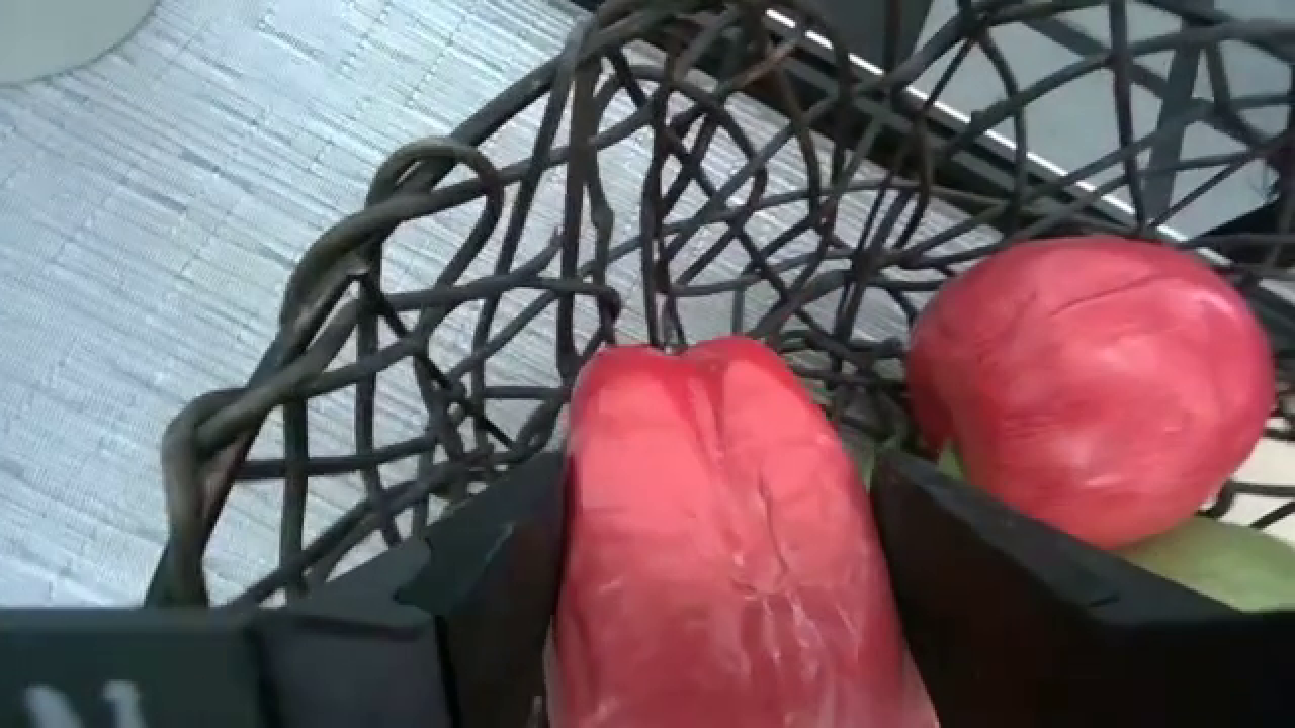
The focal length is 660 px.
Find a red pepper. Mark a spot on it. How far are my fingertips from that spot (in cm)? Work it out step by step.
Where the fingertips would meet: at (715, 478), depth ≈ 10.9 cm
Red pepper: at (725, 627), depth ≈ 8.3 cm
Forward = object depth - fingertip depth = 8.3 - 10.9 = -2.6 cm
Right of the fingertips ≈ -0.1 cm
Down from the fingertips ≈ 1.5 cm
Straight-line distance = sqrt(forward^2 + right^2 + down^2) = sqrt((-2.6)^2 + (-0.1)^2 + 1.5^2) = 3.0 cm
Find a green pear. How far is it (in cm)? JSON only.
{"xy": [1225, 559], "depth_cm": 14.5}
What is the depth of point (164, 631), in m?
0.04
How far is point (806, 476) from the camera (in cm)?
9.4
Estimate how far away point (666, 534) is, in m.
0.09
